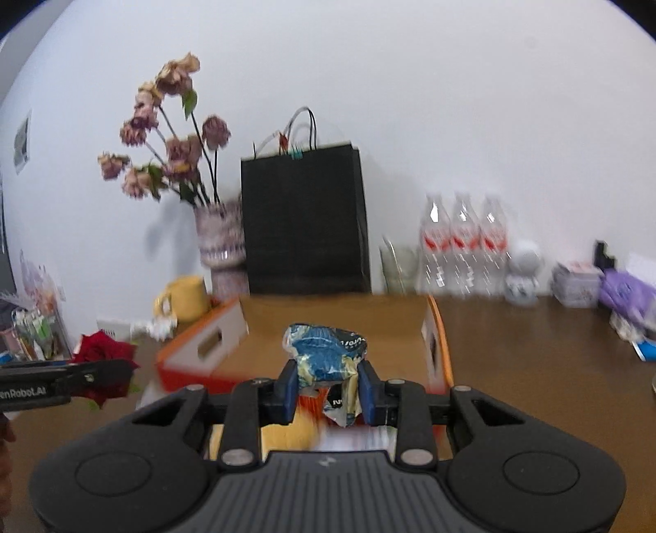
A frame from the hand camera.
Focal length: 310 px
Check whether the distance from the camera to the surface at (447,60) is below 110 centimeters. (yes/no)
yes
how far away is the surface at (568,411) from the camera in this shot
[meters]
0.255 meters
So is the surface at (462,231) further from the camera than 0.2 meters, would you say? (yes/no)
yes
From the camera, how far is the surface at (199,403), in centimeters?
7.9 centimeters
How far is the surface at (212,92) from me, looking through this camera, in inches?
25.0 inches
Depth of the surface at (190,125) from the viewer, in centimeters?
68.6 centimeters
